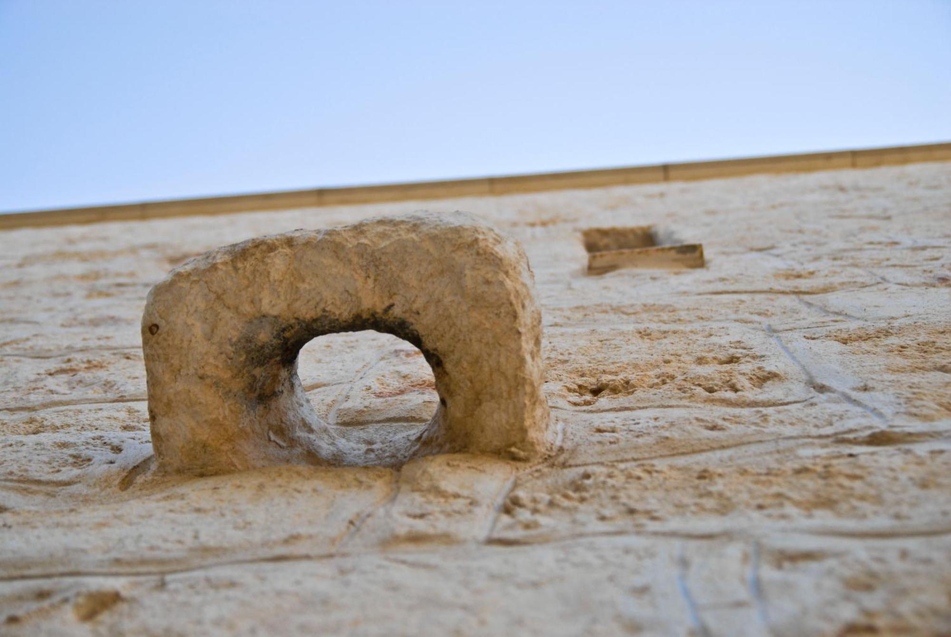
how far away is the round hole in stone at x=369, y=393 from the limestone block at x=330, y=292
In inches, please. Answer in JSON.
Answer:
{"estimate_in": 7.5}
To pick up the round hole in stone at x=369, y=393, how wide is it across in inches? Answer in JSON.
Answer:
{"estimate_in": 4.2}
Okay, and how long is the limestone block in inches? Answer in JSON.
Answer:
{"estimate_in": 9.5}
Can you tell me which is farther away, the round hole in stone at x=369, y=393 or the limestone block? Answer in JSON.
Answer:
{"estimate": "round hole in stone"}
